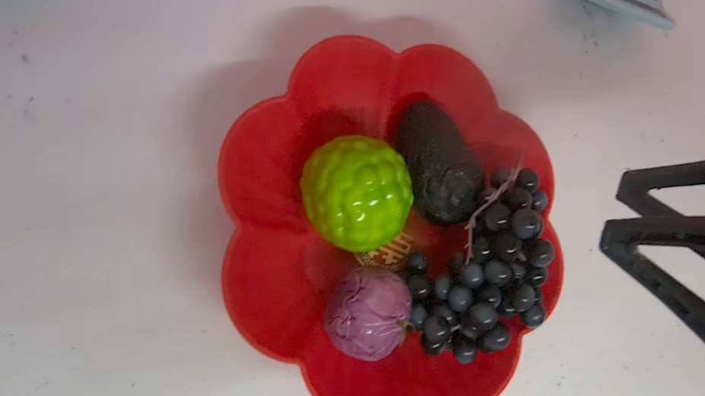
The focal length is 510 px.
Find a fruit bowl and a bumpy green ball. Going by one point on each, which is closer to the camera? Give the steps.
Fruit bowl: pixel (353, 88), depth ≈ 37.4 cm
Bumpy green ball: pixel (353, 180), depth ≈ 32.6 cm
Comparison: 32.6 < 37.4
Closer to the camera: bumpy green ball
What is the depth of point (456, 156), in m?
0.37
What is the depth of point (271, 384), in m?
0.35
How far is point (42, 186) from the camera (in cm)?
31.9
